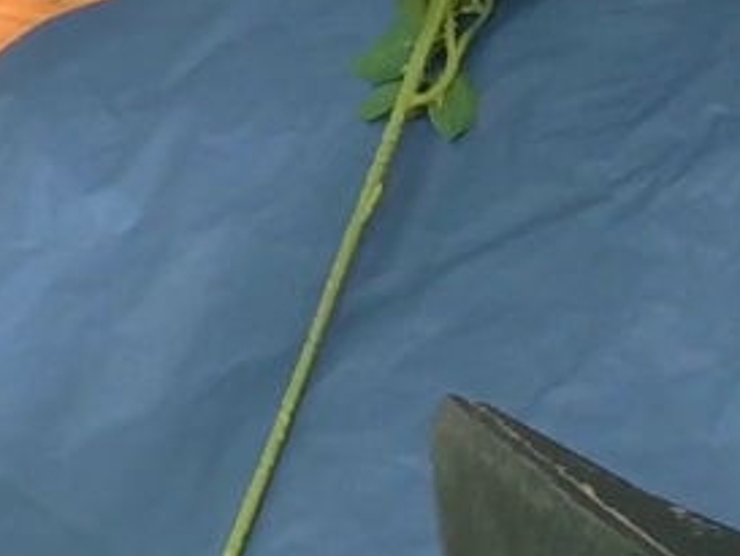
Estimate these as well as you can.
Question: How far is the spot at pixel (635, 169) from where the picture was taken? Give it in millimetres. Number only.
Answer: 422

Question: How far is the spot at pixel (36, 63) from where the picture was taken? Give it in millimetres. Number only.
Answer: 600

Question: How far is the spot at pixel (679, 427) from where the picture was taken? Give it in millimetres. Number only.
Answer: 369

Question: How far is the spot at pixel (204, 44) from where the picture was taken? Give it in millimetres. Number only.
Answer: 563

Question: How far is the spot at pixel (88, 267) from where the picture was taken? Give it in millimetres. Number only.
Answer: 507

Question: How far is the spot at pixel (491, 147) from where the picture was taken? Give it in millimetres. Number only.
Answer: 453

